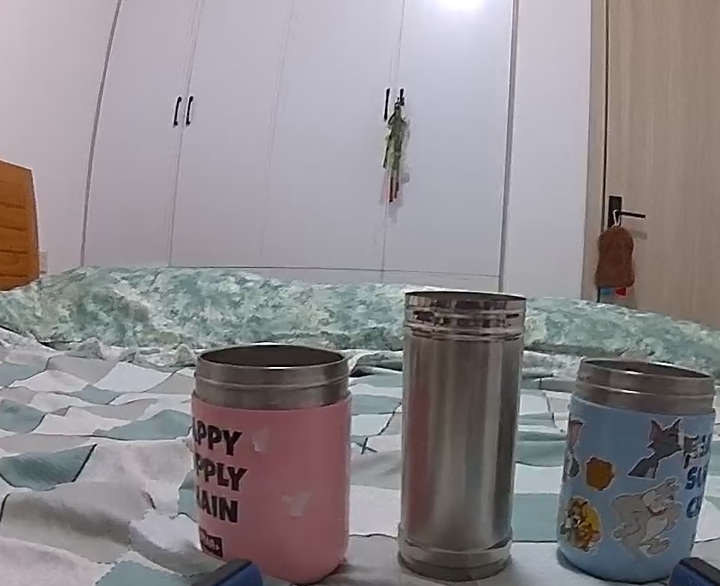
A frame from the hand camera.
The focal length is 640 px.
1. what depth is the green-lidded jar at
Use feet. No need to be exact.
Not found.
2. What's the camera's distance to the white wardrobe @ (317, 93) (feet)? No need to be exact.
8 feet.
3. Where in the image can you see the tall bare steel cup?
(460, 435)
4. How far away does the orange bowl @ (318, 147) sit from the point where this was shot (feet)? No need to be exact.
Not in this picture.
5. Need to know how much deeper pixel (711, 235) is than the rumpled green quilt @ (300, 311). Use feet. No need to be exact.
3 feet.
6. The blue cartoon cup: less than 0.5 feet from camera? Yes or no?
No.
